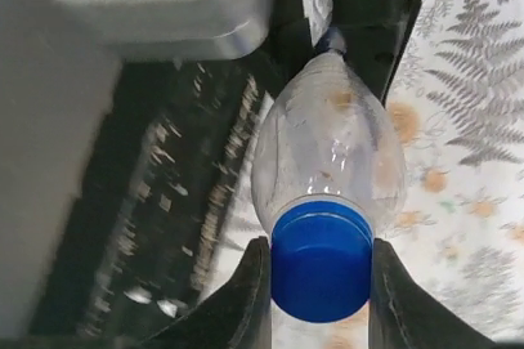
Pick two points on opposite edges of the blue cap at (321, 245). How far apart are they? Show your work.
Real span ≈ 3.5 cm
Edges: (321, 200), (321, 322)
Apparent span = 322 - 200 = 122 px
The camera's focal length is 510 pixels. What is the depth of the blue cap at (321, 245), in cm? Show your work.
Distance from the camera = focal length * real span / apparent span = 510 * 3.5 / 122 = 14.6 cm
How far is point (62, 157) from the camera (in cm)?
44.8
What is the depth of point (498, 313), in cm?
36.9
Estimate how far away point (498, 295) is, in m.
0.37
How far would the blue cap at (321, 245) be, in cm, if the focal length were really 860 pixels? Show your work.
Distance from the camera = focal length * real span / apparent span = 860 * 3.5 / 122 = 24.7 cm
